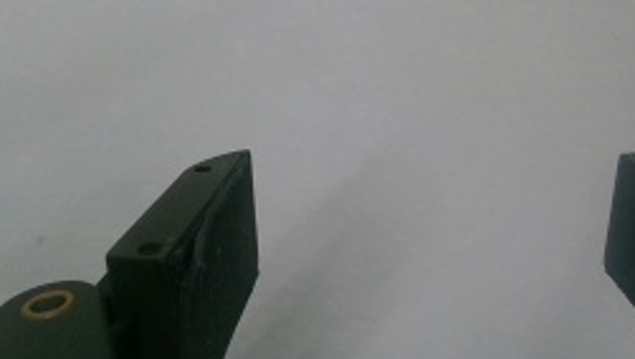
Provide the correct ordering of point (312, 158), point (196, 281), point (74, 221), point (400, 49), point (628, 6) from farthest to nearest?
point (628, 6), point (400, 49), point (312, 158), point (74, 221), point (196, 281)

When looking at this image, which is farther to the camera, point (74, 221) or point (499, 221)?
point (499, 221)

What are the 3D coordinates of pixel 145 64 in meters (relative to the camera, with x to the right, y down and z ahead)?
(-0.051, -0.035, 0.171)

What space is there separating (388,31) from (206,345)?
147 millimetres

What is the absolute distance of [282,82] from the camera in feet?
0.580

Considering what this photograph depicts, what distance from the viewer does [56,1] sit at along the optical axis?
0.578 ft

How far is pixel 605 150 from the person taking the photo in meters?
0.189

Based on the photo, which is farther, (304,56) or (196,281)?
(304,56)

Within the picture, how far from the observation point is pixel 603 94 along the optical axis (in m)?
0.202

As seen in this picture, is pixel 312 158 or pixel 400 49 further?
pixel 400 49

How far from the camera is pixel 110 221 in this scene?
0.480 ft

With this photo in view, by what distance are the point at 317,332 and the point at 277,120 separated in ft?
0.214

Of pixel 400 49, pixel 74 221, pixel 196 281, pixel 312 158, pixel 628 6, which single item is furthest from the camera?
pixel 628 6

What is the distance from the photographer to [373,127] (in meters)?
0.175

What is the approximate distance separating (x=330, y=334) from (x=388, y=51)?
101 mm

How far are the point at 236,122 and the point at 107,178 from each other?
3.9cm

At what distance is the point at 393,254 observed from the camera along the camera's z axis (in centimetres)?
15.5

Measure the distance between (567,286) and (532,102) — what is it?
0.069 meters

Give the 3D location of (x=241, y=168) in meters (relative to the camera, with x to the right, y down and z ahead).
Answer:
(-0.013, -0.002, 0.096)

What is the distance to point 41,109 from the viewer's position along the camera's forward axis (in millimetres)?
158

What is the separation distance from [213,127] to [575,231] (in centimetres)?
11.8

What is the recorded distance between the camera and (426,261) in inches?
6.14

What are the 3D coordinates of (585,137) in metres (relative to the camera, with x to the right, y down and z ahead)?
(0.097, -0.015, 0.190)
